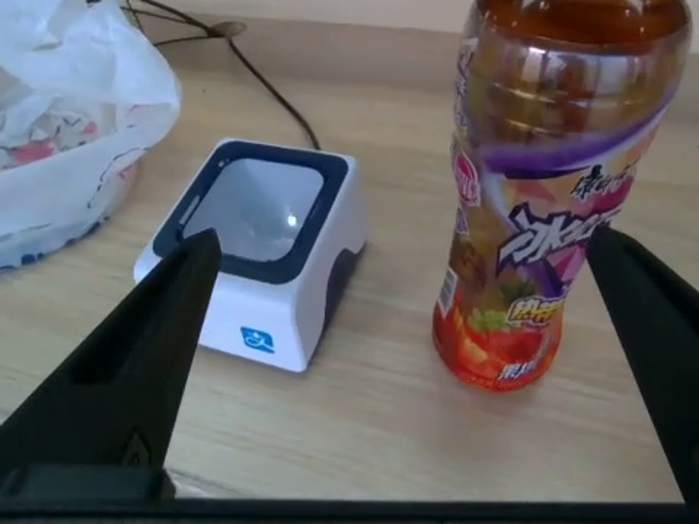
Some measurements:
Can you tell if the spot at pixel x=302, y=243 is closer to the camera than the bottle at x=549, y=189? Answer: Nope.
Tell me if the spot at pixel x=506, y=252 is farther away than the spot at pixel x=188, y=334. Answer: Yep.
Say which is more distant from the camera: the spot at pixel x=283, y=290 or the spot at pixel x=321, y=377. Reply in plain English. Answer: The spot at pixel x=321, y=377, it's more distant.
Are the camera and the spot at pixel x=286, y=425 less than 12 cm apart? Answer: Nope.
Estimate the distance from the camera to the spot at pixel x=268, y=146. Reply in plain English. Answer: Somewhere near 28.5 cm.
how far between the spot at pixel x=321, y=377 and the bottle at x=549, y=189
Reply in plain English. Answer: About 16.7 cm, straight-line.
